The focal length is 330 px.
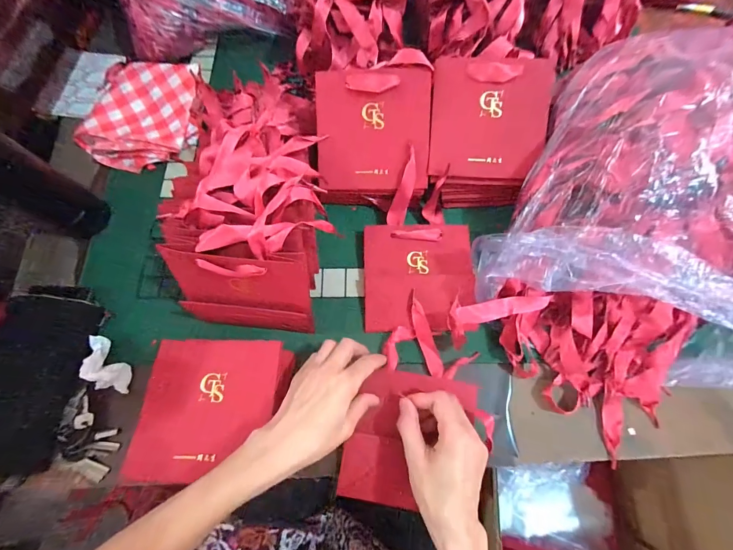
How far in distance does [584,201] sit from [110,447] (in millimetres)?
591

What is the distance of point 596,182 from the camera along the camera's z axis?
1.111 feet

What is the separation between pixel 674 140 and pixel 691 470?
55.7 centimetres

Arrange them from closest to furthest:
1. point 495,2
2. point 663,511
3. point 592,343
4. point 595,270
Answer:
point 595,270
point 592,343
point 495,2
point 663,511

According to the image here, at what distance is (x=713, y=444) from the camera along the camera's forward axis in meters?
0.367

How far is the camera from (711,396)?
1.199 feet

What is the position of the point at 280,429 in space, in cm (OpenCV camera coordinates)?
(-7.5, 13.5, 28.9)

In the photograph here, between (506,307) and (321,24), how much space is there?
0.434 m

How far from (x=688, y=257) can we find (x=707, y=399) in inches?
7.50

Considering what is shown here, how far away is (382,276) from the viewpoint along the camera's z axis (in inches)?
16.77

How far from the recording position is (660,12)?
2.045 ft

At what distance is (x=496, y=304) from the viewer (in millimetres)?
359

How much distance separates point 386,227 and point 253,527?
1.298ft

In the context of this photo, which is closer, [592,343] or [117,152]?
[592,343]

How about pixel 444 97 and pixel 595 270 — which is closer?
pixel 595 270

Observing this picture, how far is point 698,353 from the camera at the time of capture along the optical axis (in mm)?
361

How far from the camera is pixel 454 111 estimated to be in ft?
1.344

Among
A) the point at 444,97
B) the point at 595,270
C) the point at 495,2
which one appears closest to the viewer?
the point at 595,270

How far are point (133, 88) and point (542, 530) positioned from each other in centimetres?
102.1

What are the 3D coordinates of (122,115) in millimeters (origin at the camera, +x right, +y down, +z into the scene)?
(-363, -236, 493)

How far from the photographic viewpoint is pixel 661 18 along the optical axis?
0.610 metres

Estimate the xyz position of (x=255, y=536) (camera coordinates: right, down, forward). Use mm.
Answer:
(-129, 303, 385)

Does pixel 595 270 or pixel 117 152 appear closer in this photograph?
pixel 595 270
